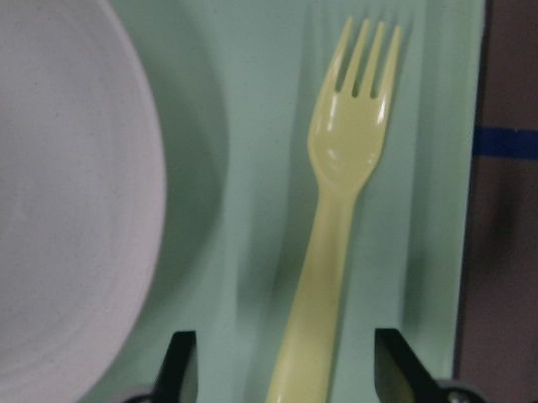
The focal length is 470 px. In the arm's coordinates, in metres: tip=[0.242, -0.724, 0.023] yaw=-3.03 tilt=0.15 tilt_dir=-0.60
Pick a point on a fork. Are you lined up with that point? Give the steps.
Fork: at (340, 235)
Going straight down, the gripper lands at: (286, 342)
Error right in the picture ≈ 0.021 m
Error up in the picture ≈ 0.040 m
Picture right, in the arm's axes = (cos(yaw), sin(yaw)) = (cos(-3.03), sin(-3.03)) = (-0.994, -0.111)
Picture up, in the arm's axes = (-sin(yaw), cos(yaw)) = (0.111, -0.994)
Move = error right × picture right + error up × picture up = 0.021 × (-0.994, -0.111) + 0.040 × (0.111, -0.994) = (-0.016, -0.042) m
Target = tip + move = (0.242, -0.724) + (-0.016, -0.042) = (0.226, -0.766) m
Distance to move = √((-0.016)² + (-0.042)²) = 0.045 m
Lined up (within 0.02 m)? 0.045 ≥ 0.02, so no
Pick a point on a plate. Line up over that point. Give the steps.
Plate: at (56, 195)
Going straight down, the gripper lands at: (286, 342)
Error right in the picture ≈ -0.085 m
Error up in the picture ≈ 0.056 m
Picture right, in the arm's axes = (cos(yaw), sin(yaw)) = (cos(-3.03), sin(-3.03)) = (-0.994, -0.111)
Picture up, in the arm's axes = (-sin(yaw), cos(yaw)) = (0.111, -0.994)
Move = error right × picture right + error up × picture up = -0.085 × (-0.994, -0.111) + 0.056 × (0.111, -0.994) = (0.091, -0.046) m
Target = tip + move = (0.242, -0.724) + (0.091, -0.046) = (0.333, -0.770) m
Distance to move = √(0.091² + (-0.046)²) = 0.102 m
Lined up already (within 0.02 m)? 0.102 ≥ 0.02, so no
